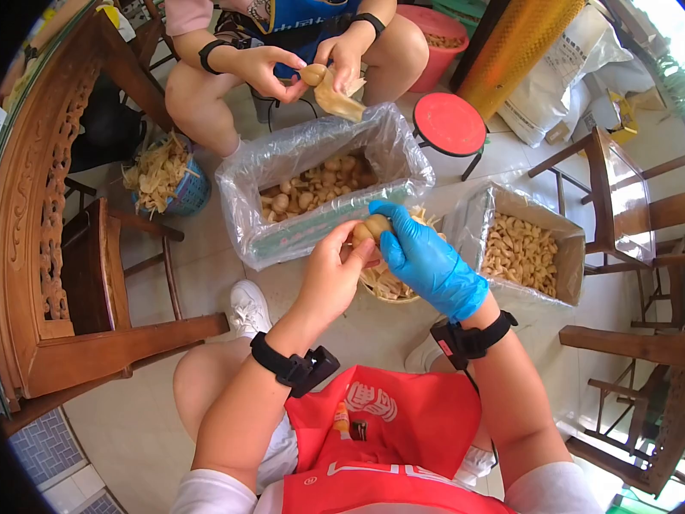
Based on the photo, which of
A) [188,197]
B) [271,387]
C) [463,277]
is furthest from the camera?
[188,197]

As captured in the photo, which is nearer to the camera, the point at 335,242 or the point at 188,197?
the point at 335,242

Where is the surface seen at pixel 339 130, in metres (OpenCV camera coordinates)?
(-0.010, -0.285, 0.545)

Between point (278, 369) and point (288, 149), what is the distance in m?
0.46

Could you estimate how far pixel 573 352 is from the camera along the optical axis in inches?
28.37

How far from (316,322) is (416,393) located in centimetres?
27.2

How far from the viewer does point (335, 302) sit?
251 mm

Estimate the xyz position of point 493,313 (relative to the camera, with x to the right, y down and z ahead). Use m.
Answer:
(0.166, 0.063, 0.251)

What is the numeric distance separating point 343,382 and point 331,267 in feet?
1.22

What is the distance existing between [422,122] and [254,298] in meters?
0.69

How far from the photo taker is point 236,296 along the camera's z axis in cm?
73.0

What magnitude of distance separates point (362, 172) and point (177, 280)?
741mm

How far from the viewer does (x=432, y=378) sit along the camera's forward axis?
0.41 m

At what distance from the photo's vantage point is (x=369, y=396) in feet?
1.74

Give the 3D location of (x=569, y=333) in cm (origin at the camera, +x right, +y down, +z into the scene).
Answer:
(81.2, 28.2, 65.3)

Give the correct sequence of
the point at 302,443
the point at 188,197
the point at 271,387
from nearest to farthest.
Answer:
the point at 271,387
the point at 302,443
the point at 188,197

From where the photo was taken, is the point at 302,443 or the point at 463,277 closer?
the point at 463,277

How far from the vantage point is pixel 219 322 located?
0.72 metres

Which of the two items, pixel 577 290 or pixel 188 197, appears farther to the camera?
pixel 188 197

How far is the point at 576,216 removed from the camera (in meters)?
0.81

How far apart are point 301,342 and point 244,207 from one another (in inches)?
14.83

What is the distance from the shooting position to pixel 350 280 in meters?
0.26

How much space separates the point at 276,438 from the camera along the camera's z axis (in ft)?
1.04
